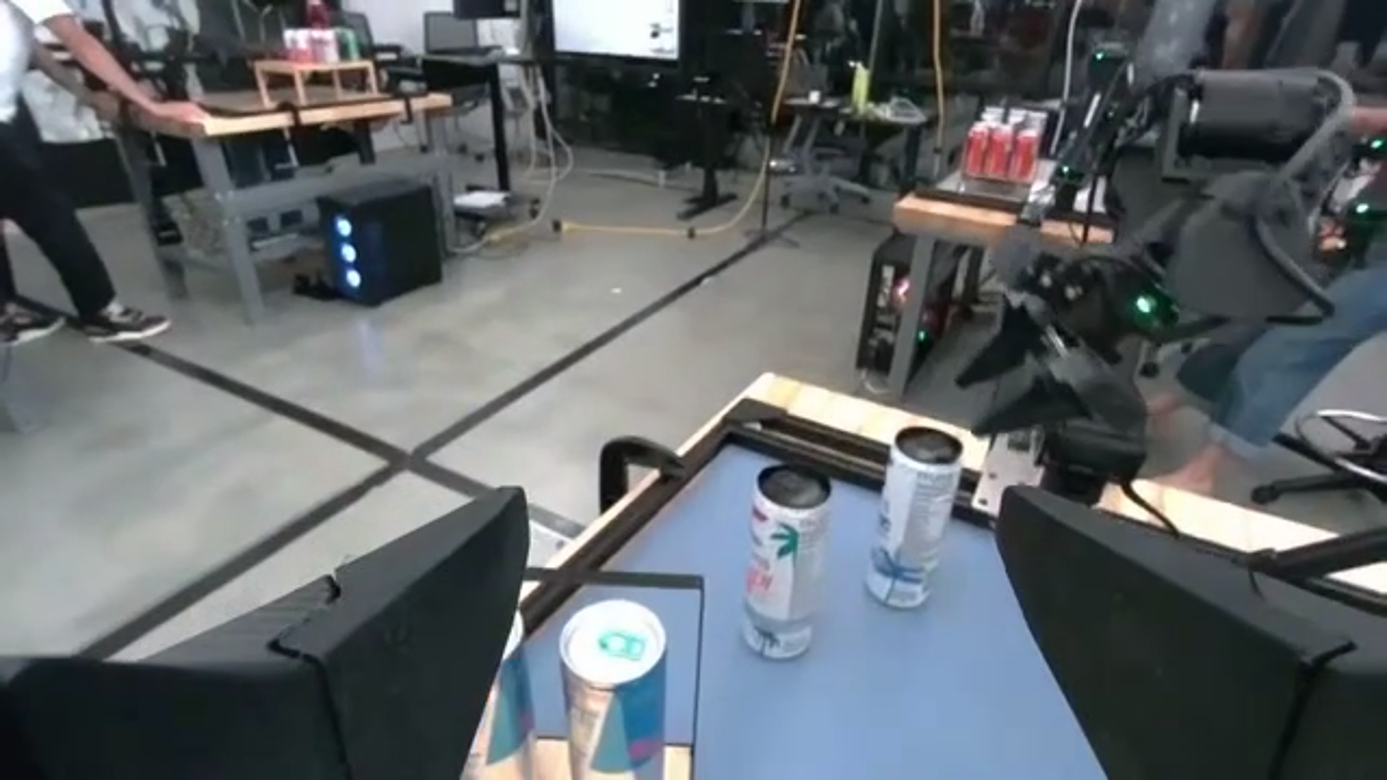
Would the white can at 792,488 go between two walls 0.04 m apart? no
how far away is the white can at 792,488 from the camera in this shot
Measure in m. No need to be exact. That's 0.50 m.
